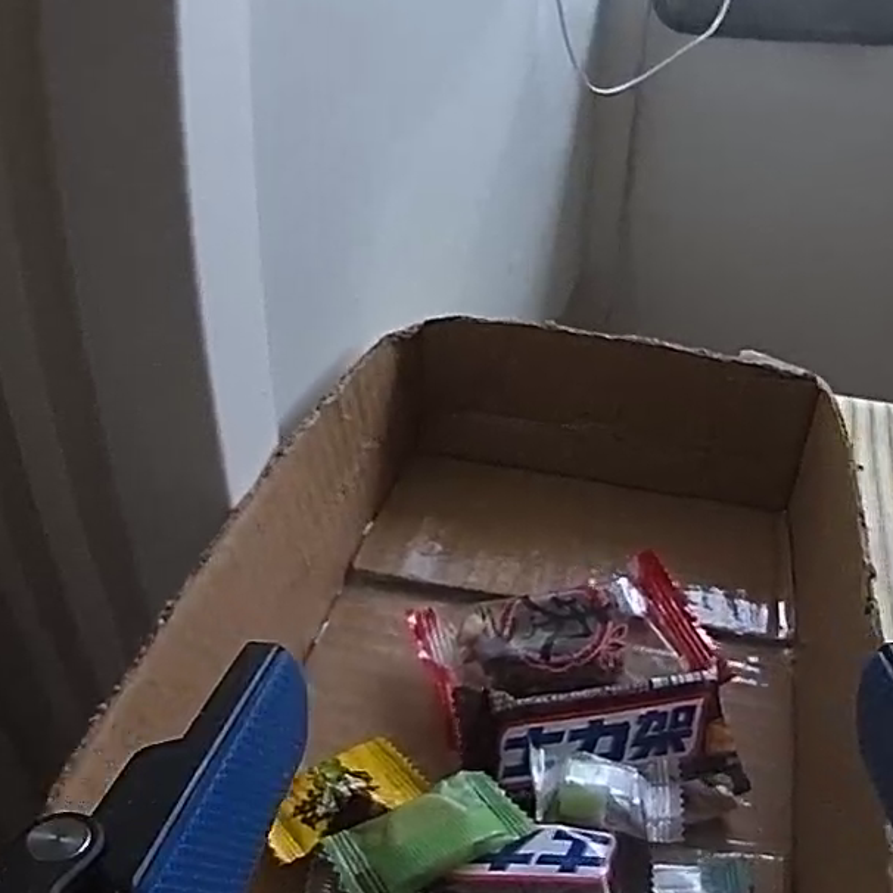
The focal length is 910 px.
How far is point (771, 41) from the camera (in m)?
0.74
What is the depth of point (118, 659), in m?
0.29
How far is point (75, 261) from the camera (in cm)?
20.1
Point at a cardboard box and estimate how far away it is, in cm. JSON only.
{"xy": [472, 461], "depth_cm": 36.2}
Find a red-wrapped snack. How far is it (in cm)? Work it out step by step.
Pixel: (612, 668)
Edge pixels: (451, 737), (726, 667)
Apparent size = √((726 − 451)² + (737 − 667)²) = 284 px
Physical size ≈ 7.8 cm
Distance = focal length × physical size / apparent size = 910 × 7.8 / 284 = 25.0 cm
